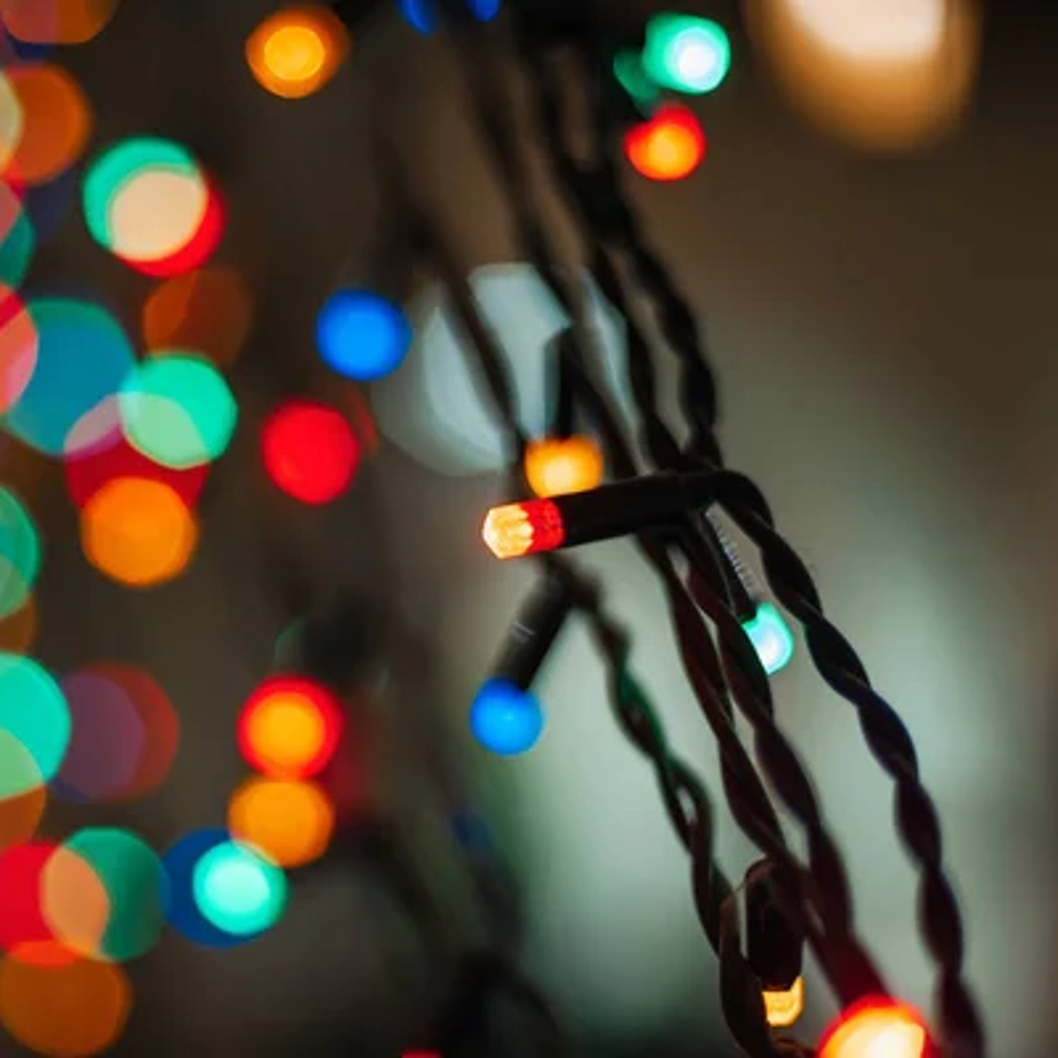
How wide does the twisted black wire seen at (786,556) measure in cm?
Answer:
0.3 centimeters
